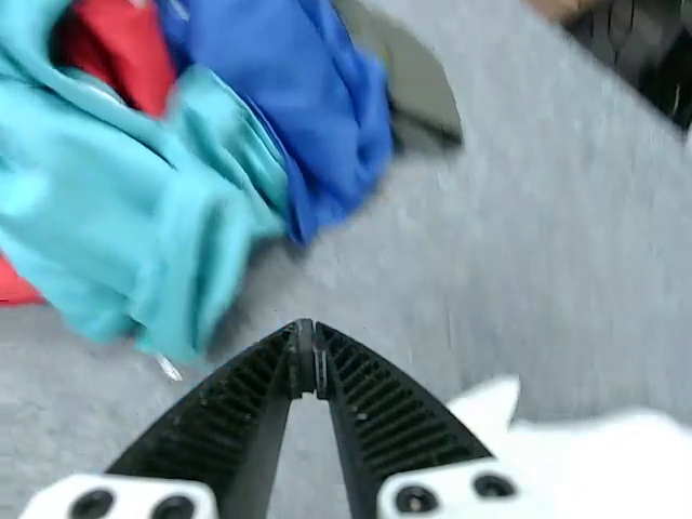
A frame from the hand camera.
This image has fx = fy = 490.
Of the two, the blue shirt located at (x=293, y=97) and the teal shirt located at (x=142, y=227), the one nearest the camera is the teal shirt.
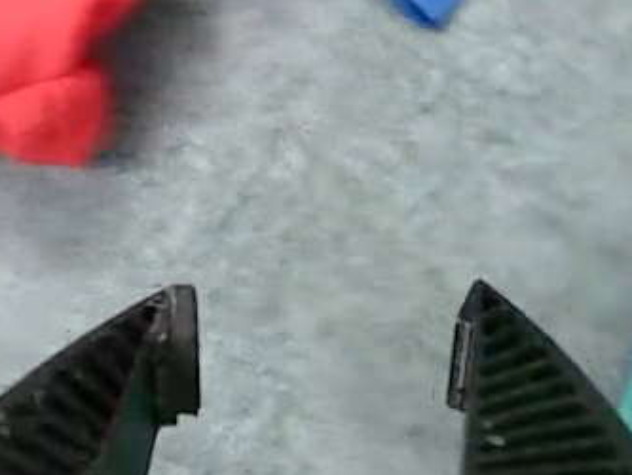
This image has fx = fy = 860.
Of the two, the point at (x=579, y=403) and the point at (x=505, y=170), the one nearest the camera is the point at (x=579, y=403).
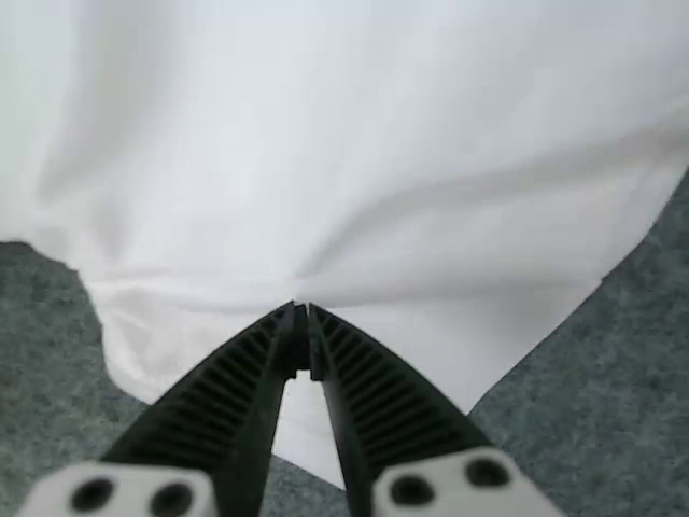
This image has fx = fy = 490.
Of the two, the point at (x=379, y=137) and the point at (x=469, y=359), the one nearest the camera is the point at (x=379, y=137).
